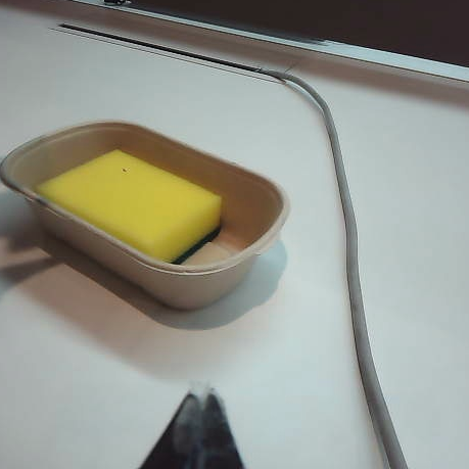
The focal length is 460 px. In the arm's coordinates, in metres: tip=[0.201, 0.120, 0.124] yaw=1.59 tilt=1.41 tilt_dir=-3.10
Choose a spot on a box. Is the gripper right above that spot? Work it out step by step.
Box: pixel (261, 187)
Where the gripper would land: below the image
Error right in the image: about 0.020 m
Error up in the image: about 0.204 m
Image right, in the arm's axes = (cos(yaw), sin(yaw)) = (cos(1.59), sin(1.59)) = (-0.019, 1.000)
Image up, in the arm's axes = (-sin(yaw), cos(yaw)) = (-1.000, -0.019)
Move = error right * image right + error up * image up = 0.020 * (-0.019, 1.000) + 0.204 * (-1.000, -0.019) = (-0.204, 0.016) m
Target = tip + move = (0.201, 0.120) + (-0.204, 0.016) = (-0.003, 0.136) m
Length of the move = sqrt((-0.204)^2 + 0.016^2) = 0.205 m
Lined up (within 0.02 m)? 0.205 >= 0.02, so no
